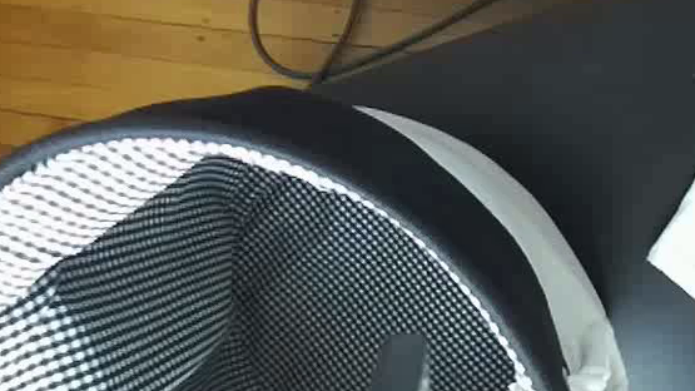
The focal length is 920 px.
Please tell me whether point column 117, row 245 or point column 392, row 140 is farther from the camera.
point column 117, row 245
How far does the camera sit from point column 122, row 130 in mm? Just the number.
433
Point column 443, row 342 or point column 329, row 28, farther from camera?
point column 329, row 28
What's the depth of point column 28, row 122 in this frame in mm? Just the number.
1569
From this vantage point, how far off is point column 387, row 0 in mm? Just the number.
1355
